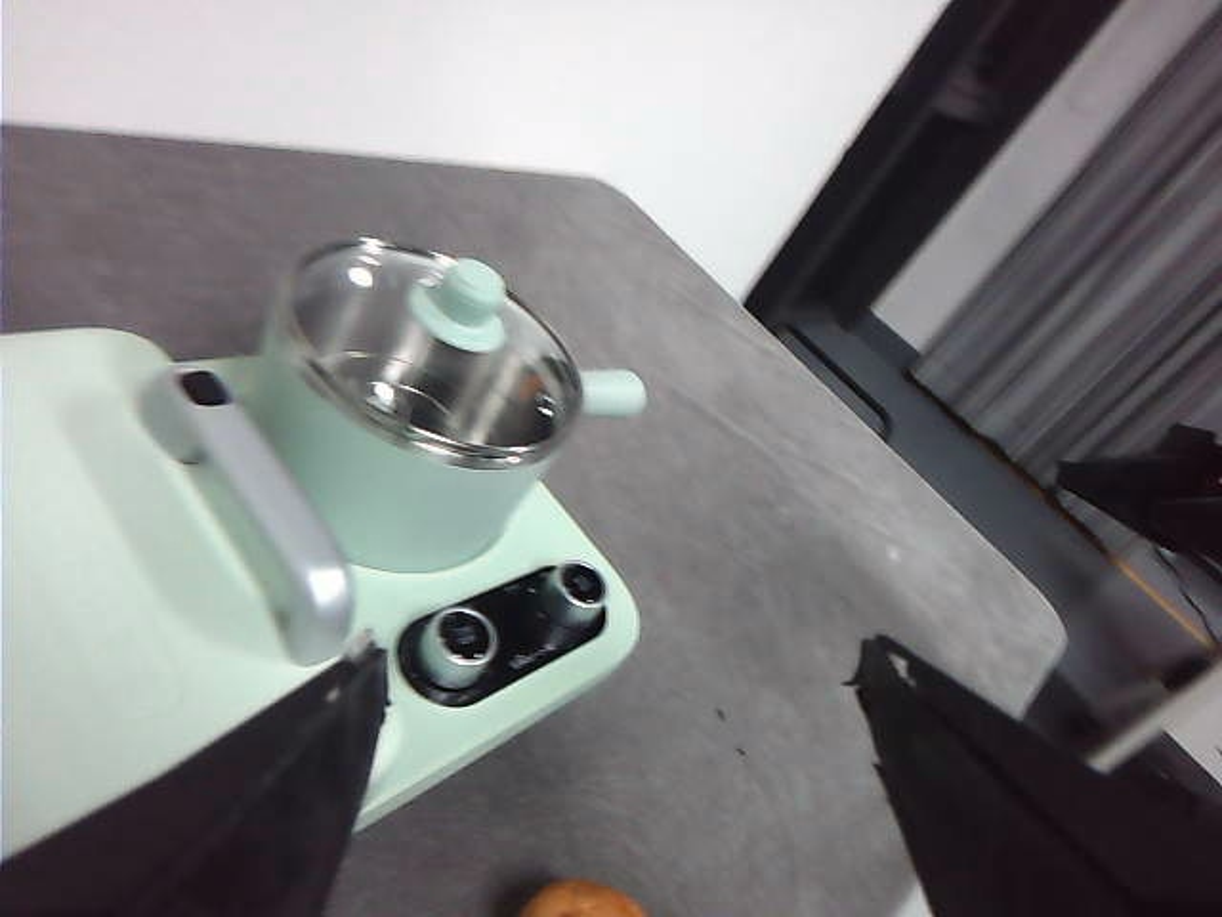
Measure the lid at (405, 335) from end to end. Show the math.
Actual size ~ 14.7 cm
Opposite edges: (293, 279), (570, 417)
Apparent size = sqrt((570 - 293)**2 + (417 - 279)**2) = 309 px
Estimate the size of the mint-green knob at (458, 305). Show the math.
Actual size ~ 4.2 cm
Opposite edges: (411, 305), (501, 305)
Apparent size = 501 - 411 = 90 px
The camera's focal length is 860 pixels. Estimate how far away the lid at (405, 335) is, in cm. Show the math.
Depth = focal length * actual size / apparent size = 860 * 14.7 / 309 = 40.9 cm
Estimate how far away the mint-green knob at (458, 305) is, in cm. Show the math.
Depth = focal length * actual size / apparent size = 860 * 4.2 / 90 = 40.1 cm
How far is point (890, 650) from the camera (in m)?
0.116
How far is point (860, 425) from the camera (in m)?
0.987
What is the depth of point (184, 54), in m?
0.665
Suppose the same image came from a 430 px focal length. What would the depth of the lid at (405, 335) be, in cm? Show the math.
Depth = focal length * actual size / apparent size = 430 * 14.7 / 309 = 20.5 cm
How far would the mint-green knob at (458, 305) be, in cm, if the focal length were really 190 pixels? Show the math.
Depth = focal length * actual size / apparent size = 190 * 4.2 / 90 = 8.9 cm
